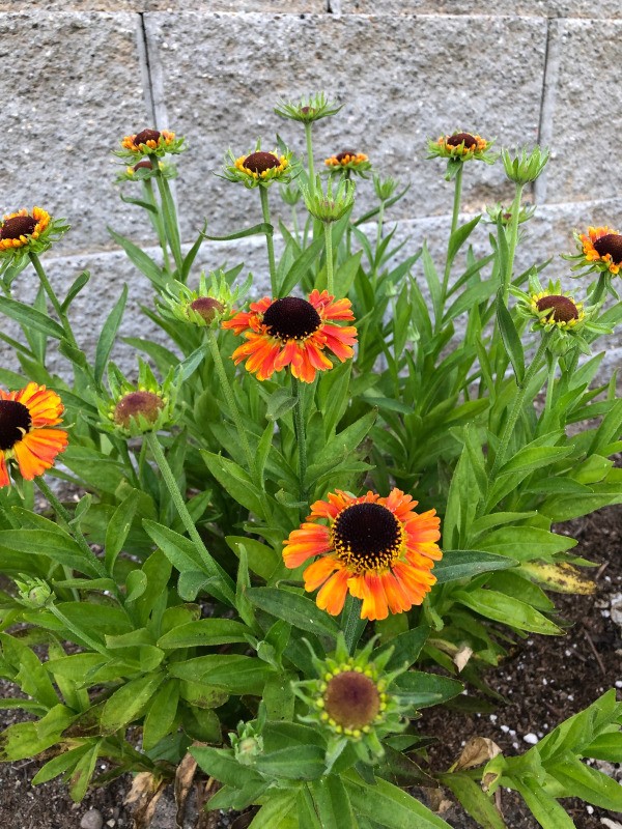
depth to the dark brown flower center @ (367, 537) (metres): 0.403
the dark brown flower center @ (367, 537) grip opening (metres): 0.029
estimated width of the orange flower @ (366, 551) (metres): 0.066
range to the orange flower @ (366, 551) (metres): 0.402
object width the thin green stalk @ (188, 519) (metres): 0.003
